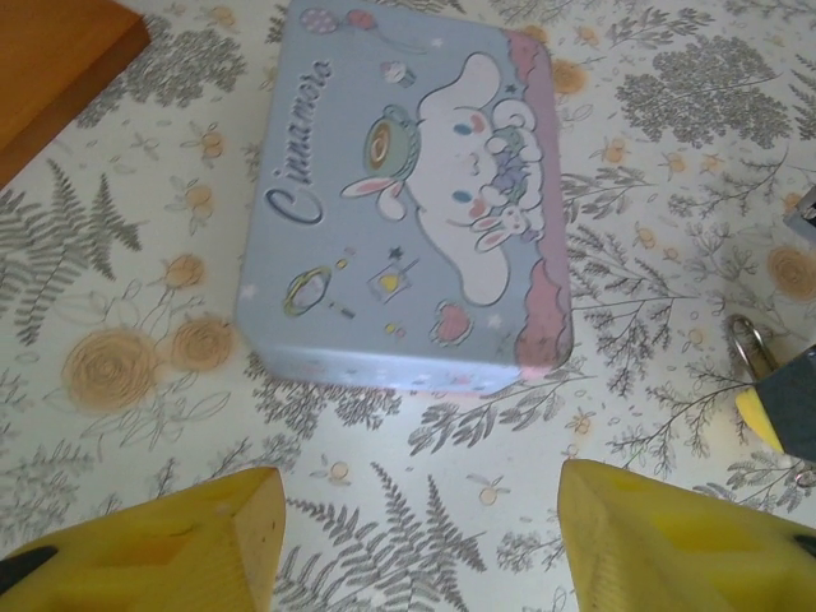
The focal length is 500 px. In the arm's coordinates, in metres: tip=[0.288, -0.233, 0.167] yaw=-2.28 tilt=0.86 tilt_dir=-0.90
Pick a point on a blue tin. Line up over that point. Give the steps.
Blue tin: at (408, 204)
Where the gripper would land: (355, 501)
Error right in the image ~ 0.012 m
Error up in the image ~ 0.110 m
Image right, in the arm's axes = (cos(yaw), sin(yaw)) = (cos(-2.28), sin(-2.28)) = (-0.651, -0.759)
Image up, in the arm's axes = (-sin(yaw), cos(yaw)) = (0.759, -0.651)
Move = error right * image right + error up * image up = 0.012 * (-0.651, -0.759) + 0.110 * (0.759, -0.651) = (0.076, -0.081) m
Target = tip + move = (0.288, -0.233) + (0.076, -0.081) = (0.364, -0.314) m
Distance to move = sqrt(0.076**2 + (-0.081)**2) = 0.111 m
Lined up already (within 0.02 m)? 0.111 >= 0.02, so no
